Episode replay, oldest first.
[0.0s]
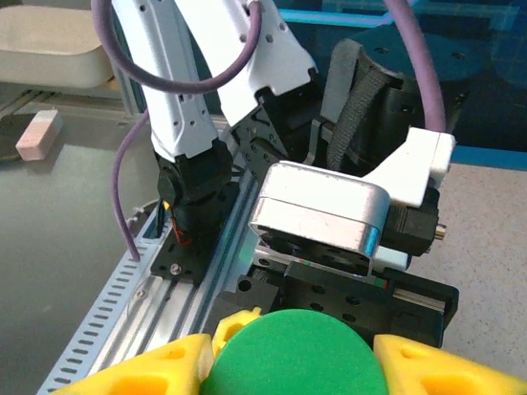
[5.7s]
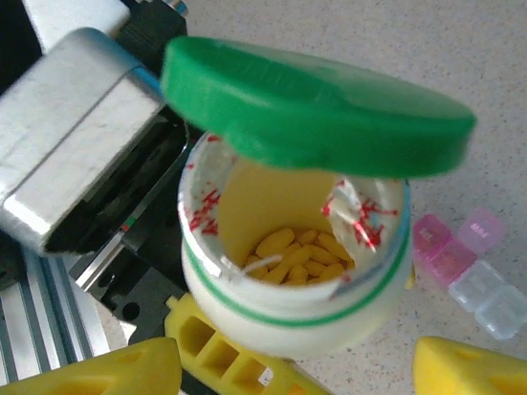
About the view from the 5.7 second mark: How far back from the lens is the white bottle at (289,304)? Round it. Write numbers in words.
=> two inches
